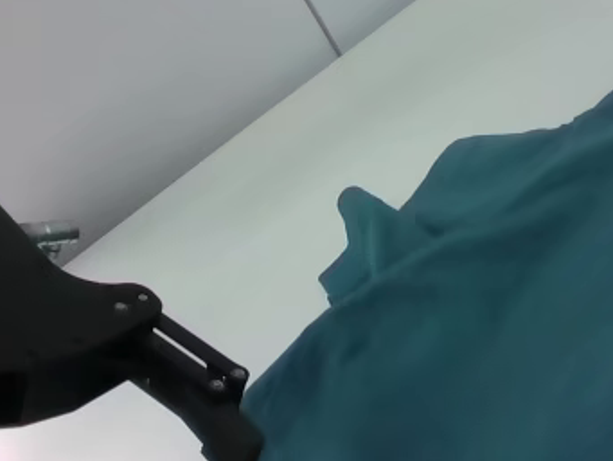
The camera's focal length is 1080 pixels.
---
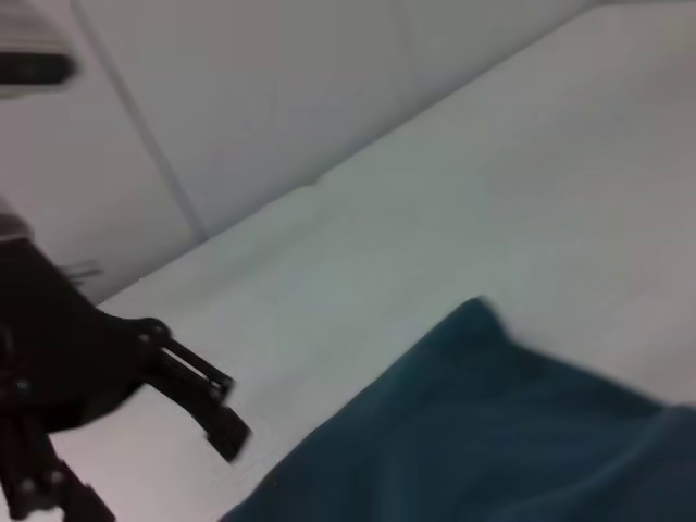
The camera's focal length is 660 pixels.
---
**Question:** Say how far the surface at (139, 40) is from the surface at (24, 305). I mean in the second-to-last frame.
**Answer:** 19.2 inches

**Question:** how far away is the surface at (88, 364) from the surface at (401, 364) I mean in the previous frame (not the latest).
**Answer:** 7.2 inches

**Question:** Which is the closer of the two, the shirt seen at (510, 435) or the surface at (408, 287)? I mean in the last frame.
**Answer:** the shirt seen at (510, 435)

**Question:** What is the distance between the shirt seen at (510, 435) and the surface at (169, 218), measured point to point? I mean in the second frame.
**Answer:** 21.2 inches

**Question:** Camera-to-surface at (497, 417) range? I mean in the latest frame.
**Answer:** 16.1 inches

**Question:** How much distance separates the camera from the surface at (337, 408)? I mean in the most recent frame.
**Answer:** 18.2 inches

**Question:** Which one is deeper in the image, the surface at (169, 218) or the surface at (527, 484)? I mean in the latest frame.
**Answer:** the surface at (169, 218)

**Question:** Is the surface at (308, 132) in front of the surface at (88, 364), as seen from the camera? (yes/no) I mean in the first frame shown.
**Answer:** no

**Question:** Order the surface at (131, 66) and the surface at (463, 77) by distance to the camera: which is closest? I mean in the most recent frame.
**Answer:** the surface at (131, 66)

